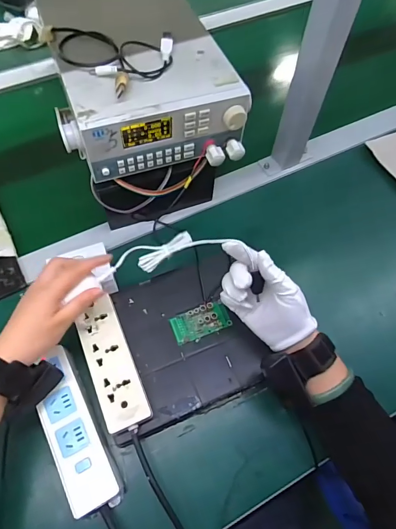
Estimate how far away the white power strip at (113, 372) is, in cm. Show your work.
Endpoints: (89, 309), (132, 426)
Real span ≈ 15.8 cm
Apparent span = √((132 - 89)² + (426 - 309)²) = 125 px
Focal length ≈ 360 px
Depth = focal length · real span / apparent span = 360 · 15.8 / 125 = 45.5 cm
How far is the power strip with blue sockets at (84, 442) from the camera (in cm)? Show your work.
Endpoints: (46, 355), (100, 508)
Real span ≈ 19.5 cm
Apparent span = √((100 - 46)² + (508 - 355)²) = 162 px
Depth = focal length · real span / apparent span = 360 · 19.5 / 162 = 43.3 cm
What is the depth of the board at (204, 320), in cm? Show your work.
Endpoints: (173, 334), (227, 310)
Real span ≈ 8.0 cm
Apparent span = √((227 - 173)² + (334 - 310)²) = 59 px
Depth = focal length · real span / apparent span = 360 · 8.0 / 59 = 48.8 cm
